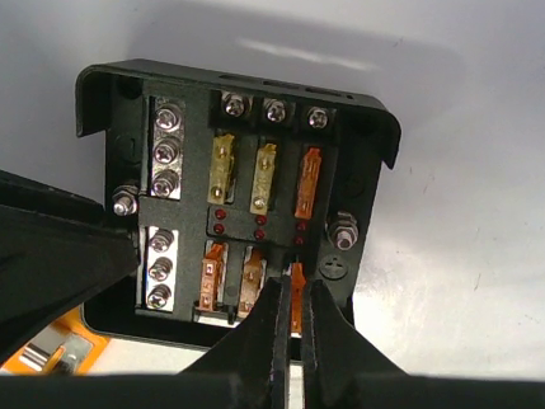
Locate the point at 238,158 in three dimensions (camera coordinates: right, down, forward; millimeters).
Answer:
(-10, -13, 145)

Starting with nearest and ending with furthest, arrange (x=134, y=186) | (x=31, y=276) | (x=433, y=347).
(x=31, y=276) < (x=134, y=186) < (x=433, y=347)

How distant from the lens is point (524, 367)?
19.4 cm

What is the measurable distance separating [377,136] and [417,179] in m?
0.03

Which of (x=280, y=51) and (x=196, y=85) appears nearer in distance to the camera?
(x=196, y=85)

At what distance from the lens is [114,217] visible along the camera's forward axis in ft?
0.53

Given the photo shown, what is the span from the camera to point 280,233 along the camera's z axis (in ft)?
0.50

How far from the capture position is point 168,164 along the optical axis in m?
0.15

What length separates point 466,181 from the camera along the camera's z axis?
16.9cm

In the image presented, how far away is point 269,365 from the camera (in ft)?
0.27

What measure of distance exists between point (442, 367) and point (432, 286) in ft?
0.13

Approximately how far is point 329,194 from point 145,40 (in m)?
0.07

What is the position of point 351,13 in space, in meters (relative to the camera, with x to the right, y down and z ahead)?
(0.024, -0.058, 0.153)

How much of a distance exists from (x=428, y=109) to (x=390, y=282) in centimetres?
6.5

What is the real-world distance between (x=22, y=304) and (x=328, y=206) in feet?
0.29

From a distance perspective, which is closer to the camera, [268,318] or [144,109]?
[268,318]

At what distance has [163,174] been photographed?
14.7cm

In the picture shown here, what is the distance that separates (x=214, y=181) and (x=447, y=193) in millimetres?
82

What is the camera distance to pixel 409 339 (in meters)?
0.19

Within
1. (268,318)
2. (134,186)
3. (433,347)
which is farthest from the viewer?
(433,347)

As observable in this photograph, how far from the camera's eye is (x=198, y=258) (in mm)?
156

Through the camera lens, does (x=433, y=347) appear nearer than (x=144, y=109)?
No

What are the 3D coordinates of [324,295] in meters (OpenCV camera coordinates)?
(0.013, 0.023, 0.123)
